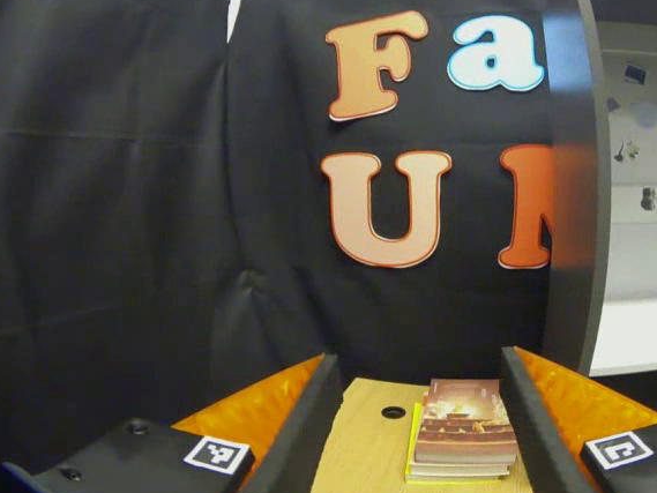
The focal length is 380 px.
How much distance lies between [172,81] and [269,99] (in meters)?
0.28

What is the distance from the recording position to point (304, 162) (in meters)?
0.95

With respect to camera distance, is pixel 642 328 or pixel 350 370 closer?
pixel 642 328

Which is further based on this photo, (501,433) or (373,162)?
(373,162)

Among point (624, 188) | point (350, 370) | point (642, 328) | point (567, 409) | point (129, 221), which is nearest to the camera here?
point (567, 409)

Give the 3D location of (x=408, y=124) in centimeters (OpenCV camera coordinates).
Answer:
(18.1, -32.5, 80.5)

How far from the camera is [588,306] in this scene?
0.33 meters

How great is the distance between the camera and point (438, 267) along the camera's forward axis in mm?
832

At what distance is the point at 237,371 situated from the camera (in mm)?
970

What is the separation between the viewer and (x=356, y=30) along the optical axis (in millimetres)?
813

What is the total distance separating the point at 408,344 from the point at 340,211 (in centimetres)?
42.3

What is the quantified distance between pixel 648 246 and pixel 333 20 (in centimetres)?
98.4

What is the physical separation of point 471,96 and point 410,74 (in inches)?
6.55

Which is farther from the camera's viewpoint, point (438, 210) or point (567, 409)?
point (438, 210)

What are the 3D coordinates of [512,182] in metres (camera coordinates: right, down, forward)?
(0.396, -0.150, 0.717)

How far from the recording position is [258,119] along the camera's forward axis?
37.79 inches

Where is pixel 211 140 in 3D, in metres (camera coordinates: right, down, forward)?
(-0.329, -0.308, 0.934)

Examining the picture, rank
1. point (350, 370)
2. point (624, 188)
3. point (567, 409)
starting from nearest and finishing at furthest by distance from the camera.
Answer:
1. point (567, 409)
2. point (624, 188)
3. point (350, 370)

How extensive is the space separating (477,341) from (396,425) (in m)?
0.30

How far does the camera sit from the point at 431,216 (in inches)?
32.13

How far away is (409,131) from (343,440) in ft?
2.63

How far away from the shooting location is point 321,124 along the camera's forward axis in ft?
2.97

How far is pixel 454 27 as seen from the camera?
0.71 metres
